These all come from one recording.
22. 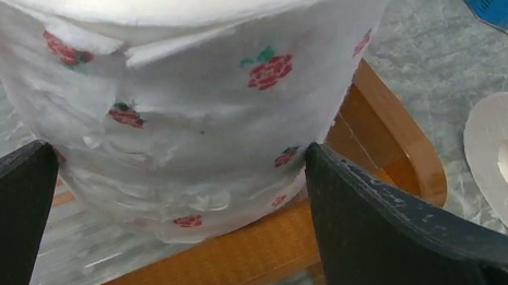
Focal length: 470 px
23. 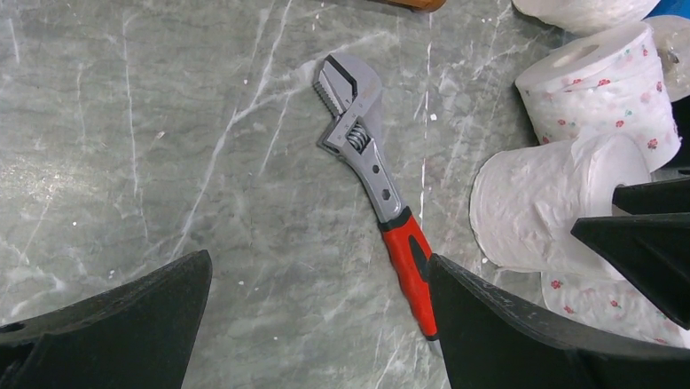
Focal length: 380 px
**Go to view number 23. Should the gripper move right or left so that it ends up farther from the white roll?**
left

